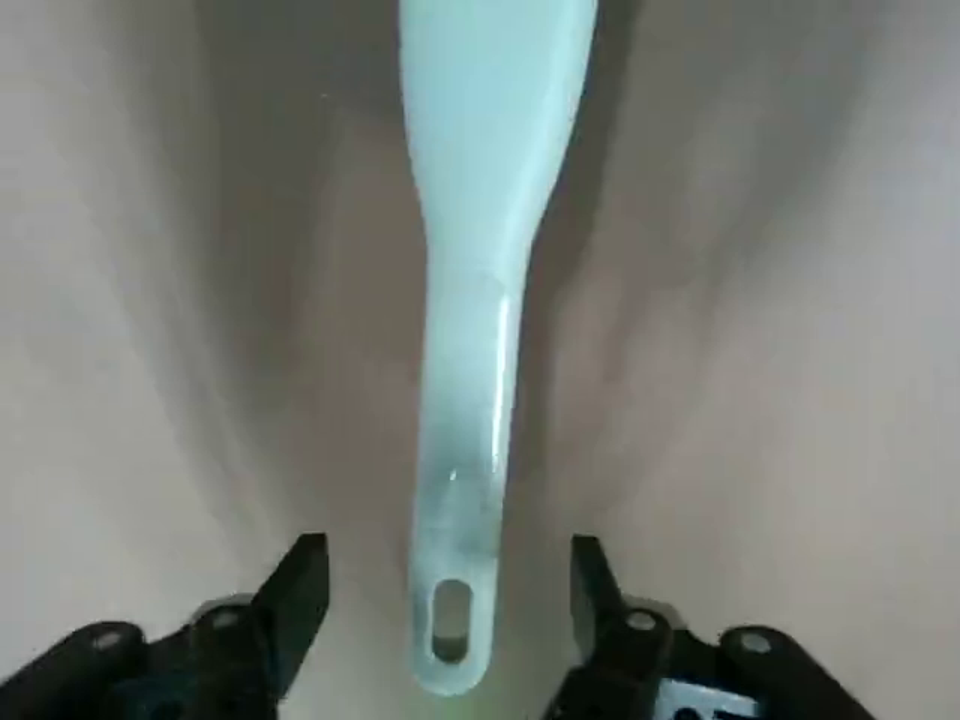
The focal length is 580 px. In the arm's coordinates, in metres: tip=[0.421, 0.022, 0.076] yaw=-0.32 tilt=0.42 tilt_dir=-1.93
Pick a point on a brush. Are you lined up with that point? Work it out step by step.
Brush: pixel (480, 302)
Spot straight below the gripper: (451, 556)
Offset right in the image ≈ 0.008 m
Offset up in the image ≈ 0.066 m
Image right, in the arm's axes = (cos(yaw), sin(yaw)) = (cos(-0.32), sin(-0.32)) = (0.949, -0.315)
Image up, in the arm's axes = (-sin(yaw), cos(yaw)) = (0.315, 0.949)
Move = offset right · image right + offset up · image up = 0.008 · (0.949, -0.315) + 0.066 · (0.315, 0.949) = (0.028, 0.060) m
Goal = tip + move = (0.421, 0.022) + (0.028, 0.060) = (0.449, 0.082) m
Distance to move = √(0.028² + 0.060²) = 0.066 m
Lined up (within 0.02 m)? 0.066 ≥ 0.02, so no
